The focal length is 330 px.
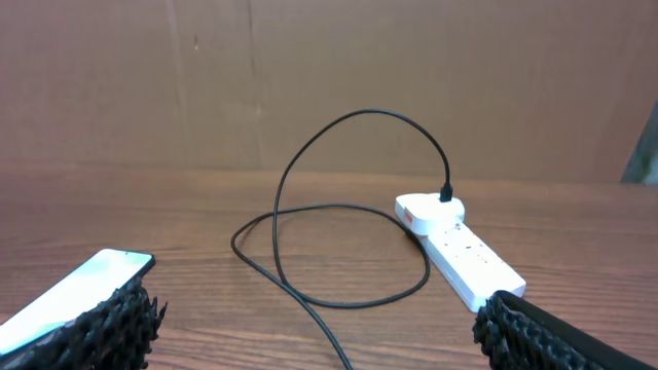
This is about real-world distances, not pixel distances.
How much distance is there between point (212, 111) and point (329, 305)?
0.433 m

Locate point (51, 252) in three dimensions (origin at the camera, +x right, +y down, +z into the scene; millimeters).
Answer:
(-341, 86, 411)

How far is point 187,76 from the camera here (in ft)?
1.934

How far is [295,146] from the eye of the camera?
624 mm

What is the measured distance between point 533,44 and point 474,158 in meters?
0.200

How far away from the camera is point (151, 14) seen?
55.4cm

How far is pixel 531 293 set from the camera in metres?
0.346

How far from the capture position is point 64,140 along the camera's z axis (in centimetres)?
66.2

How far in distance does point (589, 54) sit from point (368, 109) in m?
0.355

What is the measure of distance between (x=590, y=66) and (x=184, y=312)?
26.31 inches

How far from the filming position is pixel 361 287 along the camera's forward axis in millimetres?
357

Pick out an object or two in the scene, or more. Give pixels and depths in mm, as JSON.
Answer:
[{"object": "brown cardboard wall", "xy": [329, 82], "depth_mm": 572}]

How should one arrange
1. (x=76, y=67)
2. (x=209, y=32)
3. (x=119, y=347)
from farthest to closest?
(x=76, y=67), (x=209, y=32), (x=119, y=347)

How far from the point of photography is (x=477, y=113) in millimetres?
570

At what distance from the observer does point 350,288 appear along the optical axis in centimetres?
35.5

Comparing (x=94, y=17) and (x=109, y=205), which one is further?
(x=94, y=17)

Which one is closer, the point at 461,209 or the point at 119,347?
the point at 119,347

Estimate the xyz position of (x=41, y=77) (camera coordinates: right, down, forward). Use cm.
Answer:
(-52.9, -19.7, 61.4)
